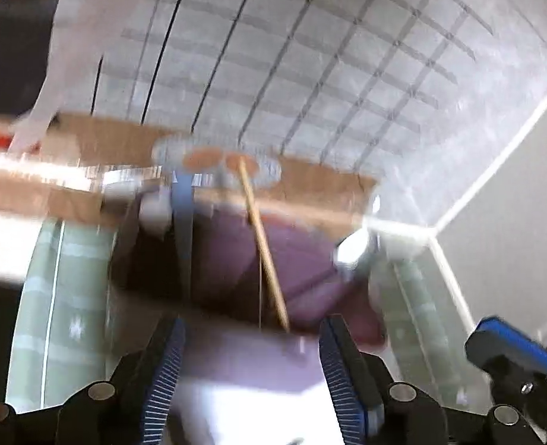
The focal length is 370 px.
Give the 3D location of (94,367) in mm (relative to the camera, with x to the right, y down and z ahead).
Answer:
(-133, 109, 236)

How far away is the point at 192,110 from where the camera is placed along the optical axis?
0.862 feet

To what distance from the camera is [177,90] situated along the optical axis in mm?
247

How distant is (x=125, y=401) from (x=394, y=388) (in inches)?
2.44

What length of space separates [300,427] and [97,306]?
198 mm

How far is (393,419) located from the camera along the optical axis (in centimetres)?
7.0

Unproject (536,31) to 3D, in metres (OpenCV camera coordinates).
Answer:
(0.254, -0.180, 0.244)

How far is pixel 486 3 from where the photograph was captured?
0.732 feet

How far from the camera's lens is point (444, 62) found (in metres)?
0.267

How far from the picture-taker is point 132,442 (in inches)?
2.43

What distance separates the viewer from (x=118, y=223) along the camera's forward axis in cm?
31.5

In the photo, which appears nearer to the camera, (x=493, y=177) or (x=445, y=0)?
(x=445, y=0)

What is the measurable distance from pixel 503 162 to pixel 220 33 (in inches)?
13.93

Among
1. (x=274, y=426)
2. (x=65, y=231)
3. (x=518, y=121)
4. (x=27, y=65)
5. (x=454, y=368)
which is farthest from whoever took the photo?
(x=454, y=368)

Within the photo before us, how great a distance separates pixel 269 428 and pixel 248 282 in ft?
0.413

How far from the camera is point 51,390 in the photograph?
0.202m

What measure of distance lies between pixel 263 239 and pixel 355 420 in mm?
180

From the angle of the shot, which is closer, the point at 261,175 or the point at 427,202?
the point at 261,175

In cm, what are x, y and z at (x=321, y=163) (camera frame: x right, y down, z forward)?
(4.4, -5.4, 33.3)

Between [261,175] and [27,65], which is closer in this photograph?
[27,65]

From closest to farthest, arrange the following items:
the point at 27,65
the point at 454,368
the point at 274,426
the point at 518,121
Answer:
1. the point at 27,65
2. the point at 274,426
3. the point at 518,121
4. the point at 454,368

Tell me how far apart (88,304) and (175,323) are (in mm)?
203

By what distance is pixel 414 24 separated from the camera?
0.773 ft
